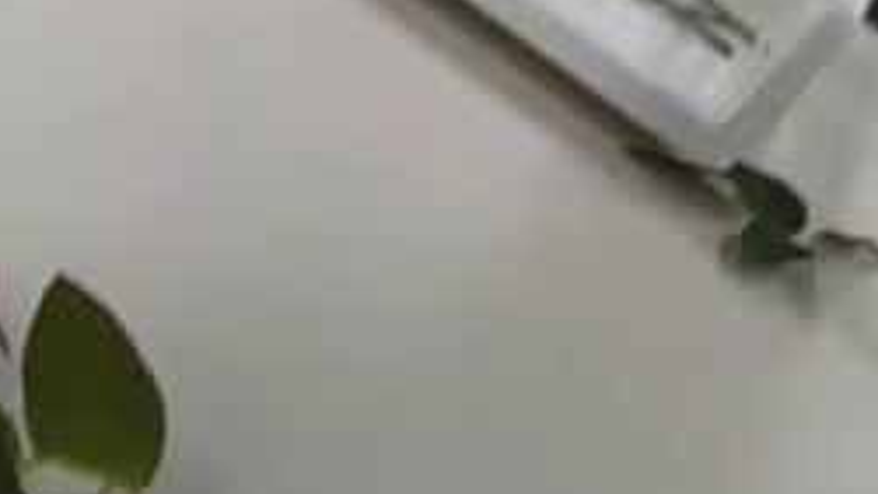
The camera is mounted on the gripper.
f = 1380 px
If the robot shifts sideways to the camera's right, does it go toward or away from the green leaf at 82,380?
away from

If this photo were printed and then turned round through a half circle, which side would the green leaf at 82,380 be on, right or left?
right

